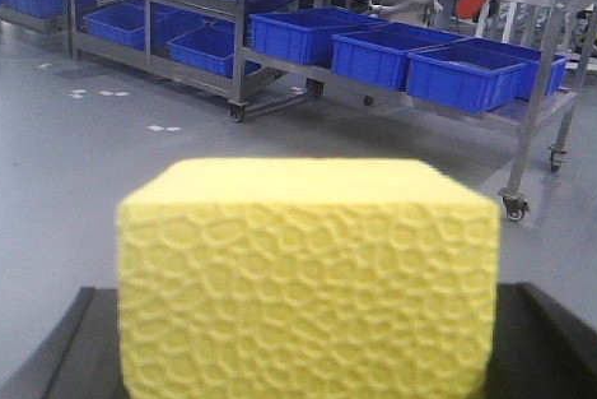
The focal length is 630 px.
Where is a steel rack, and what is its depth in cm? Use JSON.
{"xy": [544, 63], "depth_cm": 214.8}
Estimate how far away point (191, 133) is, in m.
2.844
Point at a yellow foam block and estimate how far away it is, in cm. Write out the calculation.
Location: (307, 293)
Opposite edges: (119, 320), (494, 320)
Apparent size = 494 - 119 = 375 px
Actual size ≈ 5.1 cm
Distance from the camera = focal length × actual size / apparent size = 630 × 5.1 / 375 = 8.6 cm
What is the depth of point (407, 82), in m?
2.410
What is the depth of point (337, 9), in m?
2.978
